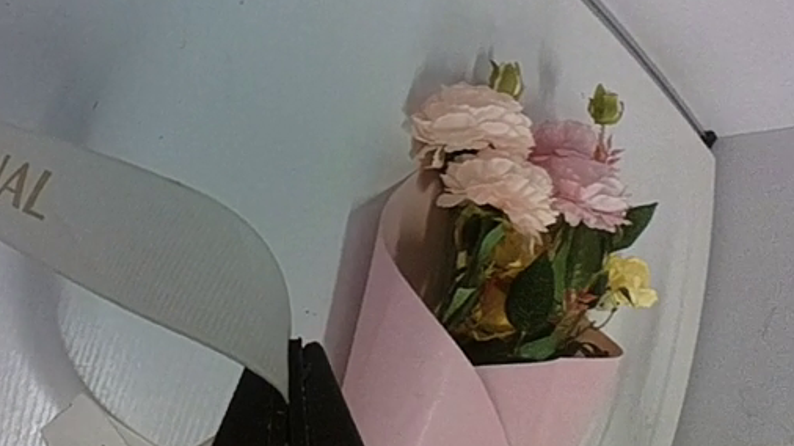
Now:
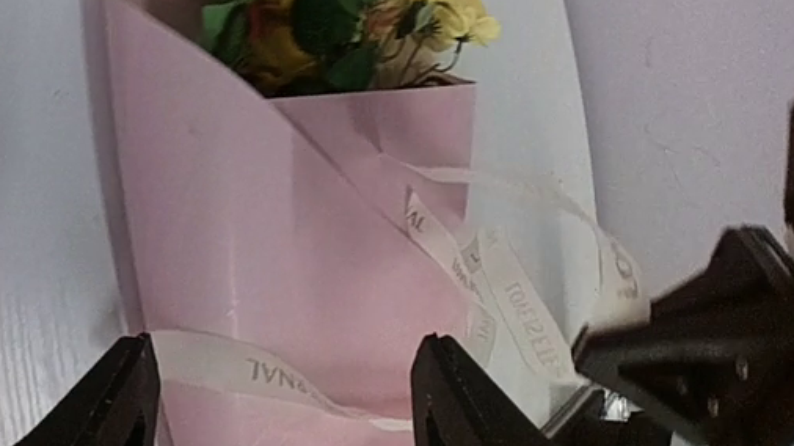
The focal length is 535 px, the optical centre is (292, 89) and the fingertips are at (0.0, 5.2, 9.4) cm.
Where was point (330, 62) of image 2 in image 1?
[528, 338]
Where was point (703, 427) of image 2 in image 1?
out of view
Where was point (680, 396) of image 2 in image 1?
out of view
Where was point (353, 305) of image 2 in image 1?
out of view
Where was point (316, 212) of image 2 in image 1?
out of view
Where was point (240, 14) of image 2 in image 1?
[477, 293]
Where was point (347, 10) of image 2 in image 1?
[556, 297]
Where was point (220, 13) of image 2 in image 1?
[466, 295]
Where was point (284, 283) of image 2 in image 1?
out of view
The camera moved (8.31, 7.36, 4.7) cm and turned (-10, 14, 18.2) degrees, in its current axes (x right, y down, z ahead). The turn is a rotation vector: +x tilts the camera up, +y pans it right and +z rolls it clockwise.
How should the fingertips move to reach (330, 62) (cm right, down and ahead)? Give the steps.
Same point in image 1: (528, 338)
Lens distortion: too large to triangulate
Estimated depth ≈ 29.2 cm
Right of the camera = (x - centre x) × depth / focal length = (330 - 292) × 29.2 / 535 = 2.1 cm
Down from the camera = (y - centre y) × depth / focal length = (62 - 89) × 29.2 / 535 = -1.5 cm
Offset = (right, down, depth) - fingertips = (2.1, -1.5, 29.2) - (0.0, 5.2, 9.4) = (2.1, -6.7, 19.8) cm
Would closing now pinch that exact spot? no
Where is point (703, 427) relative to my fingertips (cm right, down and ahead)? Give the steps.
Same point in image 1: out of view, so can't triangulate
Estimated depth ≈ 13.0 cm
Right of the camera ≈ 15.4 cm
Down from the camera ≈ 12.6 cm
Offset = (right, down, depth) - fingertips = (15.4, 12.6, 13.0) - (0.0, 5.2, 9.4) = (15.4, 7.4, 3.6) cm
Would closing now pinch that exact spot? no
